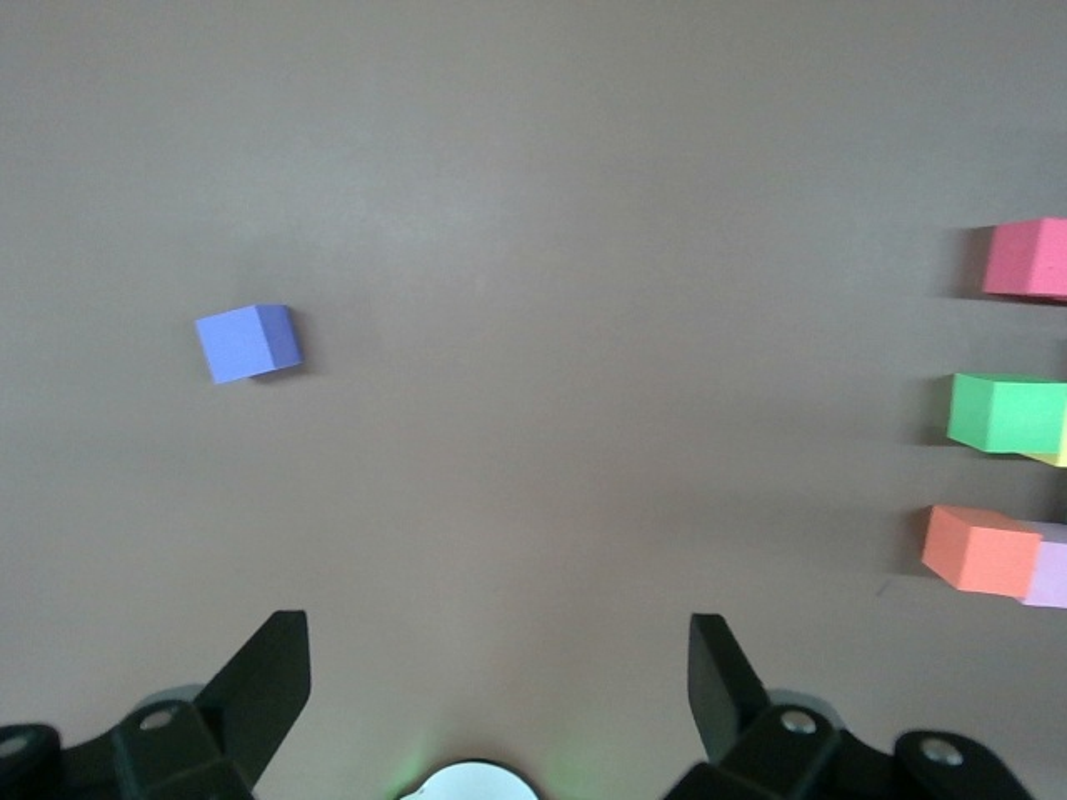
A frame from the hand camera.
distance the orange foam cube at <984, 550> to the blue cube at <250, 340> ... 0.68m.
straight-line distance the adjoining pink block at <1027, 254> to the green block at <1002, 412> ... 0.13m.
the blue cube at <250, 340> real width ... 0.08m.
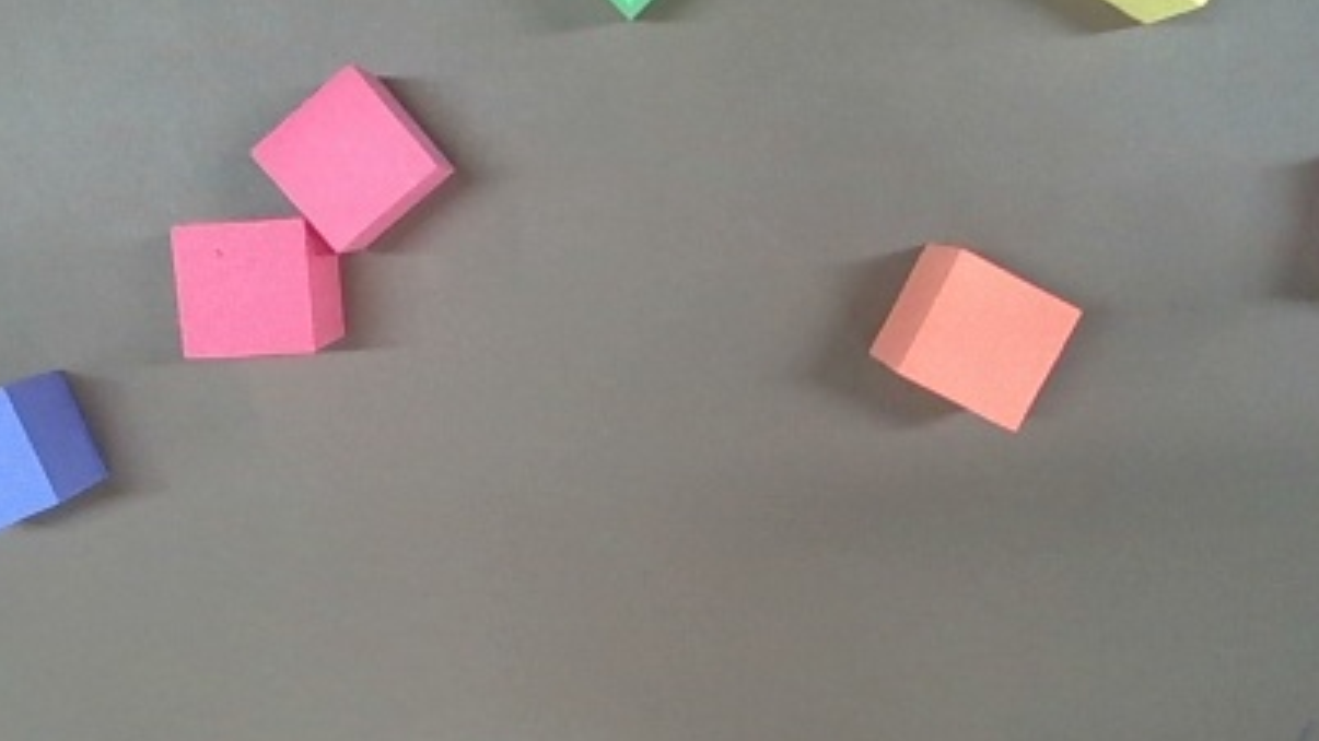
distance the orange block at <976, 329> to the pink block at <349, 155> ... 0.28m.
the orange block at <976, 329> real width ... 0.07m.
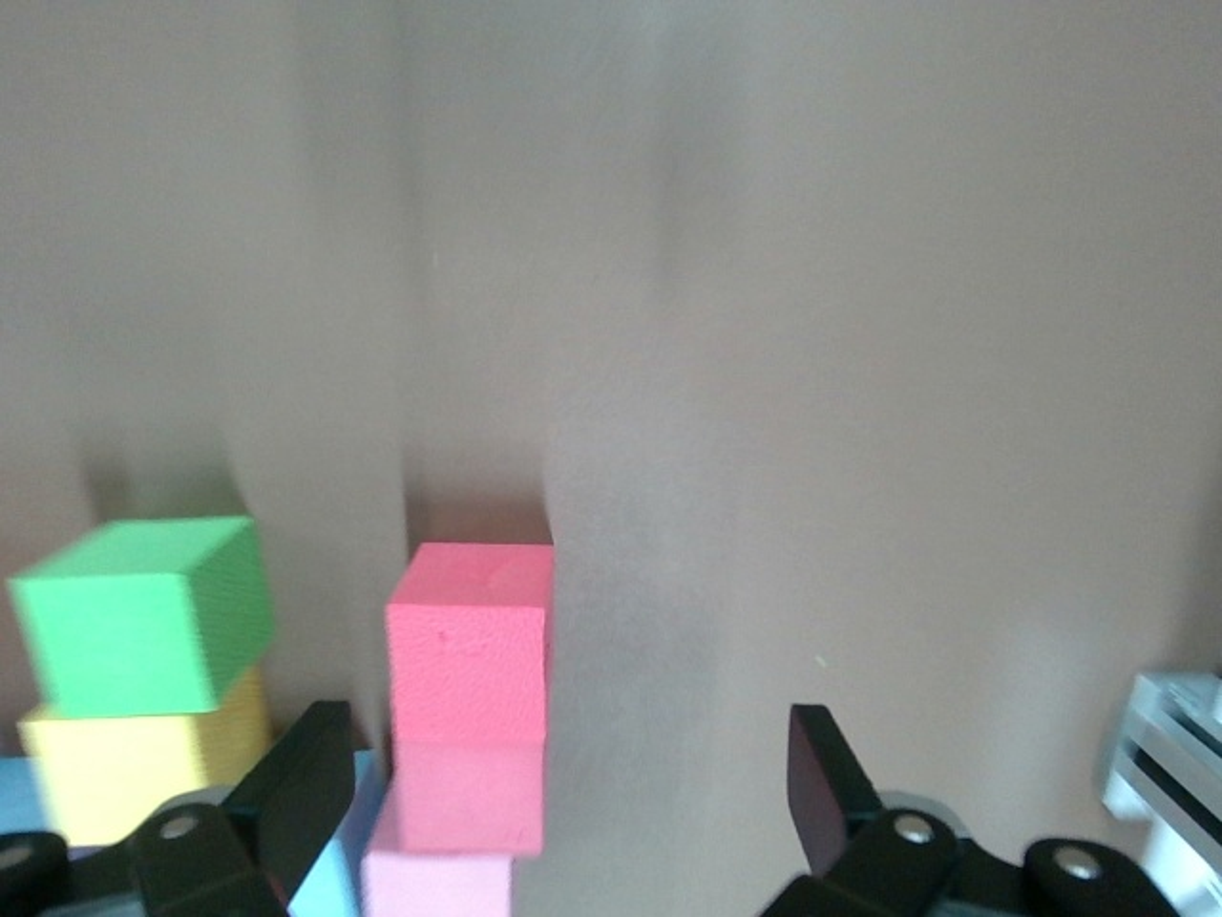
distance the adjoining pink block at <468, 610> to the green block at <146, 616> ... 0.12m.
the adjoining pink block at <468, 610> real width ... 0.06m.
